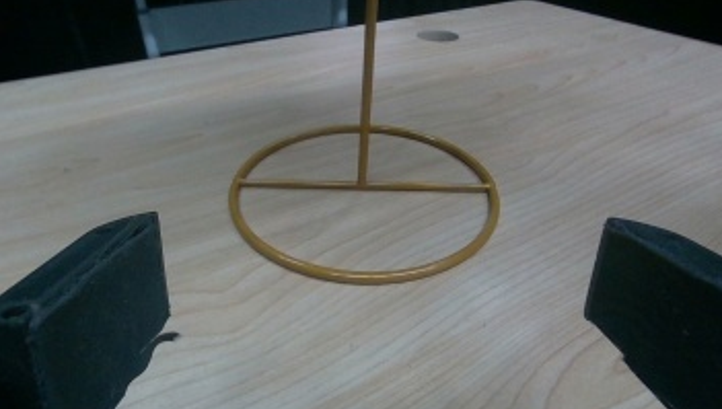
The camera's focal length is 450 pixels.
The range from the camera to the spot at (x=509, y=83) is 17 inches.
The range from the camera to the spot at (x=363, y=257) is 9 inches.
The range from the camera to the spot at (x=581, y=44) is 21 inches.
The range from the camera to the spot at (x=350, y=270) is 8 inches.
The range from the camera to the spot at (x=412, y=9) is 100 inches.
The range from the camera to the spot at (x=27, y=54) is 58 inches.
